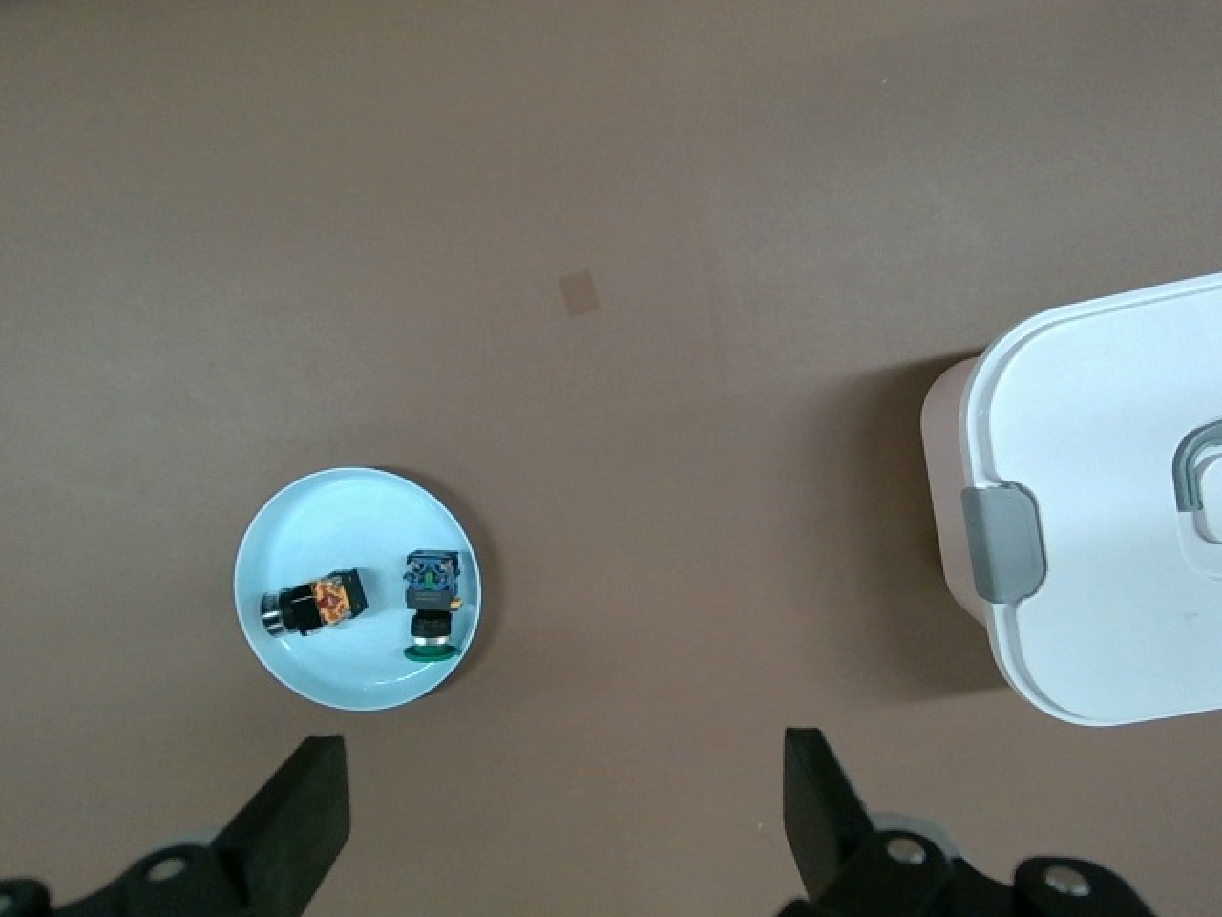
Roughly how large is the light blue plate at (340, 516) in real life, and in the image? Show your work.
Actual size ≈ 18.4 cm
Opposite edges: (235, 589), (480, 589)
Size in the image = 480 - 235 = 245 px
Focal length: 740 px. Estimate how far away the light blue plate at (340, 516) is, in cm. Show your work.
Depth = focal length * actual size / size in the image = 740 * 18.4 / 245 = 55.6 cm
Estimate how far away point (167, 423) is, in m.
0.56
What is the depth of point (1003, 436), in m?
0.39
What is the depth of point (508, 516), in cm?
56.0
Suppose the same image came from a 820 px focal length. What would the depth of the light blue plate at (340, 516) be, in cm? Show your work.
Depth = focal length * actual size / size in the image = 820 * 18.4 / 245 = 61.6 cm
